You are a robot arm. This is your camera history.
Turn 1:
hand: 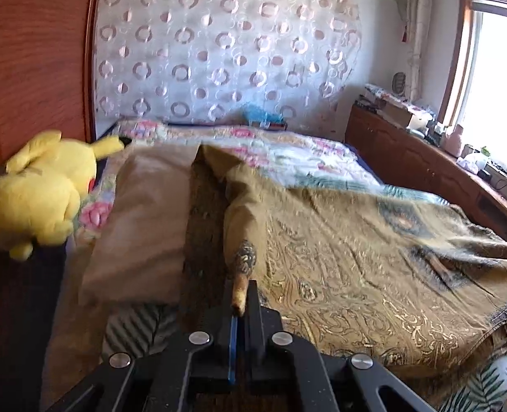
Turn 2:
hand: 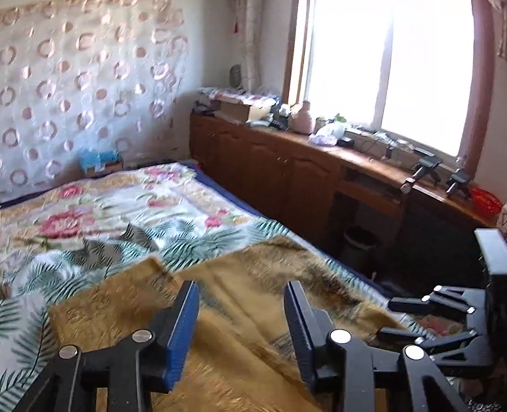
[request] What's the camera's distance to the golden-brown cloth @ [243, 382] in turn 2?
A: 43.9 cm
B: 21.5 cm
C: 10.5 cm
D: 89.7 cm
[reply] B
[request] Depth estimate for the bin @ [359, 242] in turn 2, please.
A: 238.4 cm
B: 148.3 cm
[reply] B
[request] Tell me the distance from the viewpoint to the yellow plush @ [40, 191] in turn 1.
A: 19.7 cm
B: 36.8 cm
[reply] B
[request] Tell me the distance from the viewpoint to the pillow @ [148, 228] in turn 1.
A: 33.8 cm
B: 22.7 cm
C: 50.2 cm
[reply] B
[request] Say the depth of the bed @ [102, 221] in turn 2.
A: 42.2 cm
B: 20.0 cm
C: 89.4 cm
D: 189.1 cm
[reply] C
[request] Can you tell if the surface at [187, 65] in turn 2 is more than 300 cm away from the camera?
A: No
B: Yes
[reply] A
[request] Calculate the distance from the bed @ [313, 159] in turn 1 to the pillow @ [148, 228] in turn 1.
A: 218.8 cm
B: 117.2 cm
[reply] B
